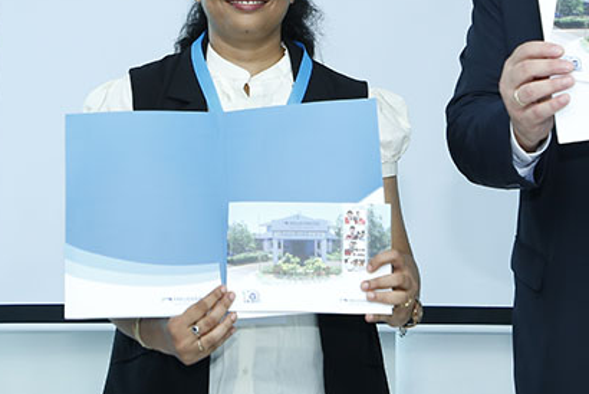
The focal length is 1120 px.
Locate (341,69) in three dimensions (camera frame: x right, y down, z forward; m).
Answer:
(0.16, -0.44, 3.88)

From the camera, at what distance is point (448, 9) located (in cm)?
387

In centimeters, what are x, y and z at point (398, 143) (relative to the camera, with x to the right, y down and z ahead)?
(18, -10, 199)

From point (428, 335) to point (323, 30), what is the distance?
1153 mm

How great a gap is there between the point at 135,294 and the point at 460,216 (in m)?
2.35

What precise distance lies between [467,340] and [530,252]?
2.28m

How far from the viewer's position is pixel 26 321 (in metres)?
3.90

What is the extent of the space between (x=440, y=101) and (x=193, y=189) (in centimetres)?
229

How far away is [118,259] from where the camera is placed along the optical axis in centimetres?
173

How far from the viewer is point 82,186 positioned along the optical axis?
5.68 ft

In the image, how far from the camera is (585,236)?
178cm

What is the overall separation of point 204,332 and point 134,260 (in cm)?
16

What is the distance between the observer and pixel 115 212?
68.3 inches

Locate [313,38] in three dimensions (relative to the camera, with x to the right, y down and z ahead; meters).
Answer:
(0.04, -0.33, 2.29)

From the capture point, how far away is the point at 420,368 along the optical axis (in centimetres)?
409

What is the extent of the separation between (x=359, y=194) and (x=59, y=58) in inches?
92.3

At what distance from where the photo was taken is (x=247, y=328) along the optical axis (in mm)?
1920

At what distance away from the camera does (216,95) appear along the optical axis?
196 centimetres
